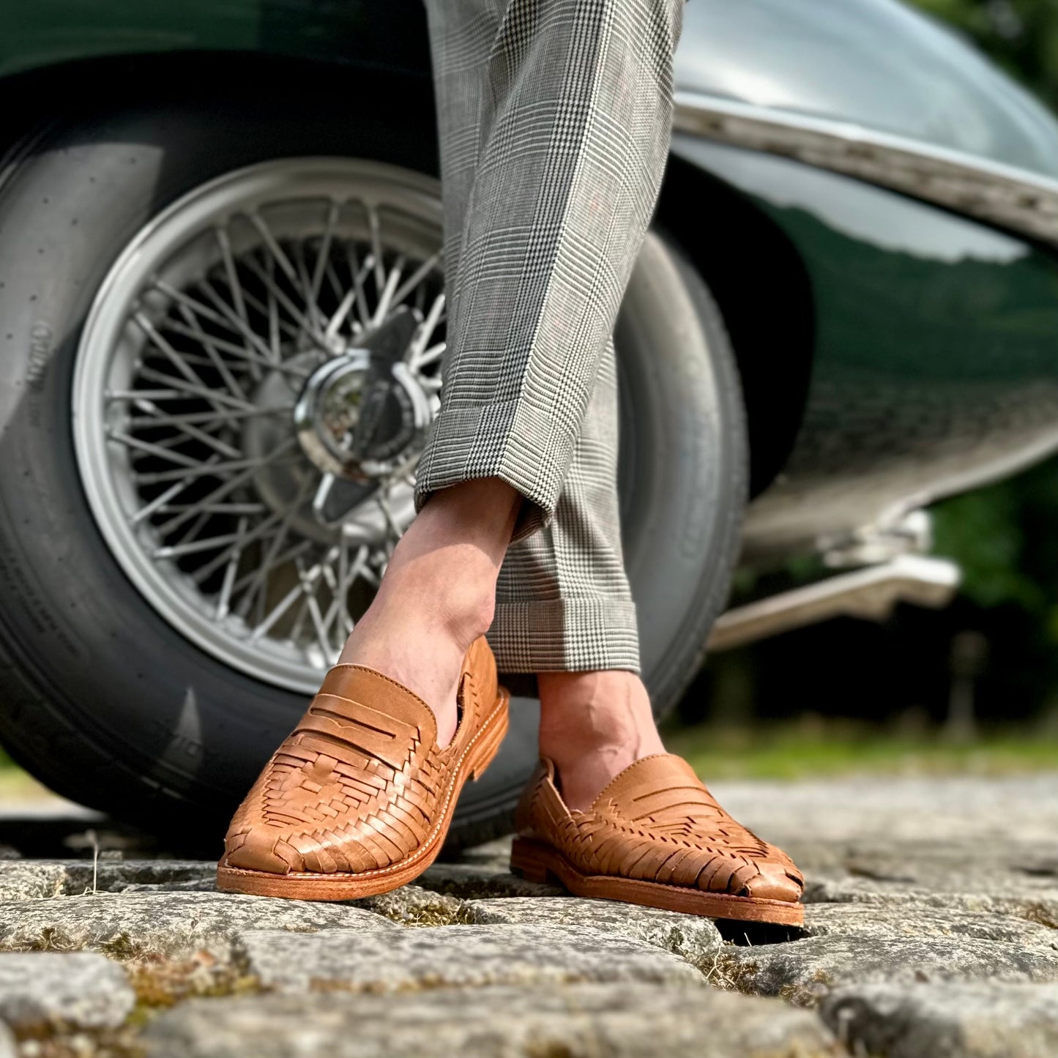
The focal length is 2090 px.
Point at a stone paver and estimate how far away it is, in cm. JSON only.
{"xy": [455, 958], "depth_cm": 118.5}
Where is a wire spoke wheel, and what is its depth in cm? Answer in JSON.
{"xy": [263, 404], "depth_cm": 174.7}
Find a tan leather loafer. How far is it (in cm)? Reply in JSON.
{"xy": [655, 846], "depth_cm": 142.0}
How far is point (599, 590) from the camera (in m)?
1.545
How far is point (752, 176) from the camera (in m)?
1.855
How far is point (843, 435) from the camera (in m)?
1.971
